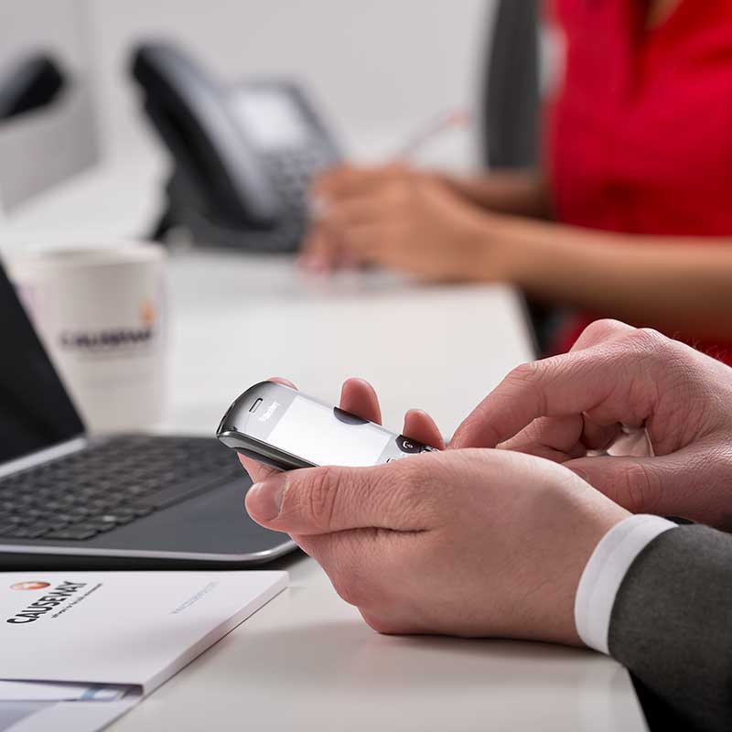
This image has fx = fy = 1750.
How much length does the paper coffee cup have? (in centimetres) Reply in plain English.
Best guess, 9.7 cm.

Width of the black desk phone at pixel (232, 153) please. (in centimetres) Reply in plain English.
Close to 18.1 cm.

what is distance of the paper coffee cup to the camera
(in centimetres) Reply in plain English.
88.9 cm from the camera.

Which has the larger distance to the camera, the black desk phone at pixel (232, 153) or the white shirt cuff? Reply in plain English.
The black desk phone, it's more distant.

